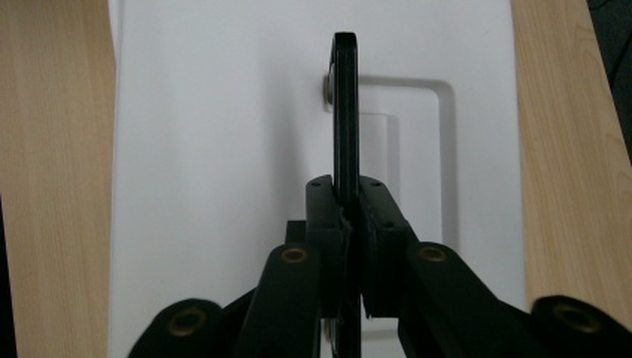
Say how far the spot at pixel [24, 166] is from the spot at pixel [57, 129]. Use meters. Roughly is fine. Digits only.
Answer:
0.04
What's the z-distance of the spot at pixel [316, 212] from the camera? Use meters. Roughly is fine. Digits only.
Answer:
0.09
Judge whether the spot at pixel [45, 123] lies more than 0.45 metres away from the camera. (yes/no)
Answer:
no
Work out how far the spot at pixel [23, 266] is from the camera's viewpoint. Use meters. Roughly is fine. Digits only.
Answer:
0.27
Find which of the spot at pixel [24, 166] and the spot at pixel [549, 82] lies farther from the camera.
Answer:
spot at pixel [549, 82]
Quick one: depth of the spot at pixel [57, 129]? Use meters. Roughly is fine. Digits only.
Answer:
0.29
